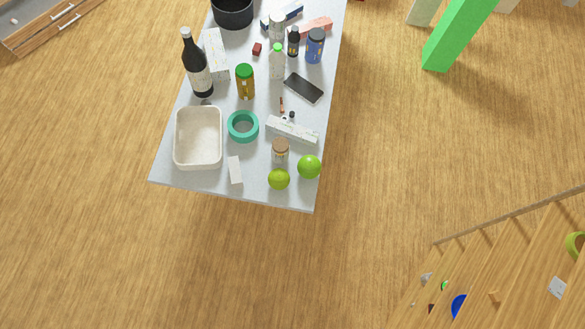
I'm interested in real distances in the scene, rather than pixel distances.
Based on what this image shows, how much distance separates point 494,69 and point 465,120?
0.514 metres

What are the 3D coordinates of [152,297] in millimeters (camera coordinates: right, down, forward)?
(-706, 673, 1730)

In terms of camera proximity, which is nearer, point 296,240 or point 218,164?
point 218,164

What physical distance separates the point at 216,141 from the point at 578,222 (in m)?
1.205

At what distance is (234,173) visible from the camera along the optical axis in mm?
1107

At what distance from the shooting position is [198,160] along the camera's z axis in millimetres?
1173

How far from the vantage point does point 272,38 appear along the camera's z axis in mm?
1358

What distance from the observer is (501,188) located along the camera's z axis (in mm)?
2075

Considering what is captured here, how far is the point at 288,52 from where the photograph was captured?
1349 millimetres

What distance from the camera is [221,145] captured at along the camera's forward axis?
1.150 metres

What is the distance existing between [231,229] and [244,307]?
404mm

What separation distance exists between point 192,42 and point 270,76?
0.344m

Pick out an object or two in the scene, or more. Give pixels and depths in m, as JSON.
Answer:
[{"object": "block", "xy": [235, 172], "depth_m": 1.108}, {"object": "bottle", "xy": [196, 66], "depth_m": 1.104}, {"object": "box", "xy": [216, 55], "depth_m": 1.265}]

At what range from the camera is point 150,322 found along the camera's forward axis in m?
1.689

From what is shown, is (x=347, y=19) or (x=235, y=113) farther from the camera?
(x=347, y=19)

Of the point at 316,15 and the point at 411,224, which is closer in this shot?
the point at 316,15

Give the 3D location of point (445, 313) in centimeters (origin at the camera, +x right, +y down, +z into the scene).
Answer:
(60.8, 59.2, 136.4)

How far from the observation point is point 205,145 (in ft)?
3.922
